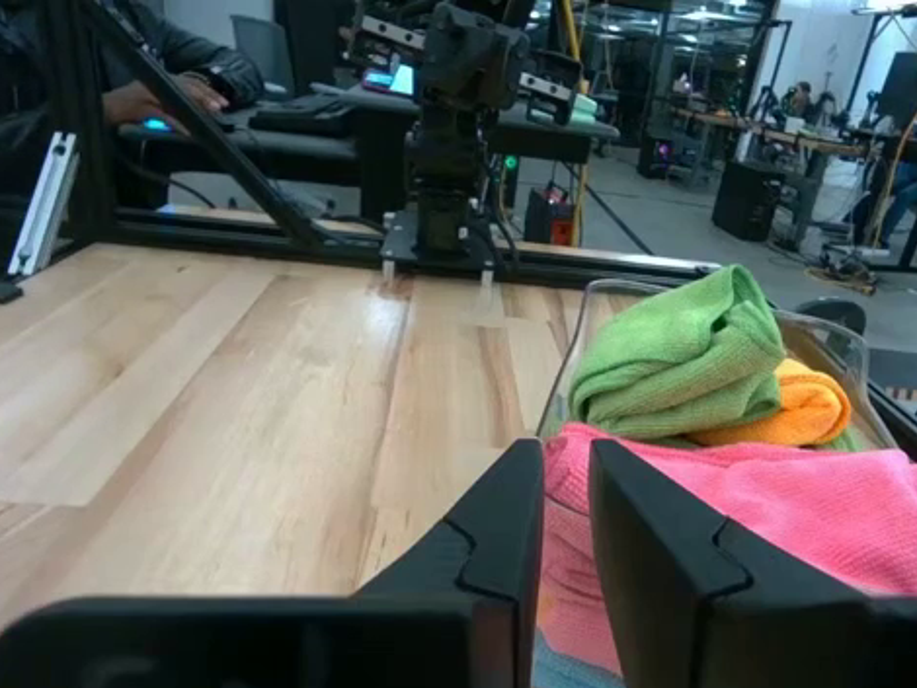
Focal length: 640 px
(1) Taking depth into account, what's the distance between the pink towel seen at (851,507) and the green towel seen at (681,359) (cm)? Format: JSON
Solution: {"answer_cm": 9.8}
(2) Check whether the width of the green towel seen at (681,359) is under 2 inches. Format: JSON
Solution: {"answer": false}
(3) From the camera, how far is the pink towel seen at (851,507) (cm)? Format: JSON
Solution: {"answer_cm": 22.0}
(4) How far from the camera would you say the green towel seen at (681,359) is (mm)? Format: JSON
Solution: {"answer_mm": 293}
